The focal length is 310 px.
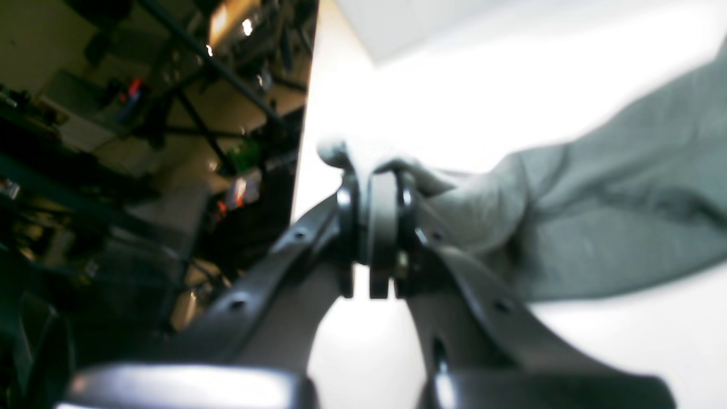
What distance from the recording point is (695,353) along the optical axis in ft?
0.74

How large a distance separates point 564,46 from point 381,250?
46.0 cm

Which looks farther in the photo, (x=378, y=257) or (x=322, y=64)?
(x=322, y=64)

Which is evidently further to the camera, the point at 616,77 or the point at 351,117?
the point at 351,117

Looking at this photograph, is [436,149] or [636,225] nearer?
[636,225]

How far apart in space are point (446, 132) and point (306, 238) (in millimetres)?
400

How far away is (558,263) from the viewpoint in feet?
0.96

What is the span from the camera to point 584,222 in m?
0.29

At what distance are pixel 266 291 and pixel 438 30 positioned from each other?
61.7 centimetres

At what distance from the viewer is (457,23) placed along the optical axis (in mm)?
539

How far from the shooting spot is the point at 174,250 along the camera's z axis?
521 millimetres

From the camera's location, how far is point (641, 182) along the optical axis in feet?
0.91

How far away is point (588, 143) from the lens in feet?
1.06

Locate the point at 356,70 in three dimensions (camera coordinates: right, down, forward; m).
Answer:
(-0.028, -0.286, 0.642)

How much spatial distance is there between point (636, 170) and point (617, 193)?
1.05 inches

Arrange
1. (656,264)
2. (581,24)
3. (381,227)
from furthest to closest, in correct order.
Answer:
(581,24) → (656,264) → (381,227)

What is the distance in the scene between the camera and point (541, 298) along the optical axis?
0.29 meters

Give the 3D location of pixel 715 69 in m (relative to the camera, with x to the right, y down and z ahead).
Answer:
(0.337, -0.135, 0.292)

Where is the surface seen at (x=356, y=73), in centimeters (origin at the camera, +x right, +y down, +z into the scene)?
(-2.7, -27.8, 63.8)

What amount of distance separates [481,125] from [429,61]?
19.0 cm

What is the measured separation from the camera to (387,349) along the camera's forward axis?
352 mm

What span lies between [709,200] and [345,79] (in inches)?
22.89

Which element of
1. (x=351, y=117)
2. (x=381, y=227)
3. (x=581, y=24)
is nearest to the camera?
(x=381, y=227)
